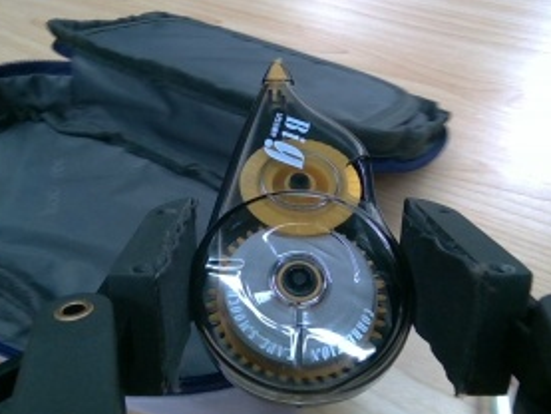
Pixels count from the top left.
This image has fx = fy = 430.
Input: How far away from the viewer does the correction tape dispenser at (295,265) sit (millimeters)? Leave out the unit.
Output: 86
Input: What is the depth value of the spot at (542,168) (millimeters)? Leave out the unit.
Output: 211
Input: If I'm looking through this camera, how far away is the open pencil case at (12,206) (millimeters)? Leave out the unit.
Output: 199
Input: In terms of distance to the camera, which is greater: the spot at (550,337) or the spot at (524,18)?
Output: spot at (524,18)
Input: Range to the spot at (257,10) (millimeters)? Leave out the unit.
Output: 321
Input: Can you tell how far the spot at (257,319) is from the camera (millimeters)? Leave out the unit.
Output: 83
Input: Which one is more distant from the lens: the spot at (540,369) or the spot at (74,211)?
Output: spot at (74,211)
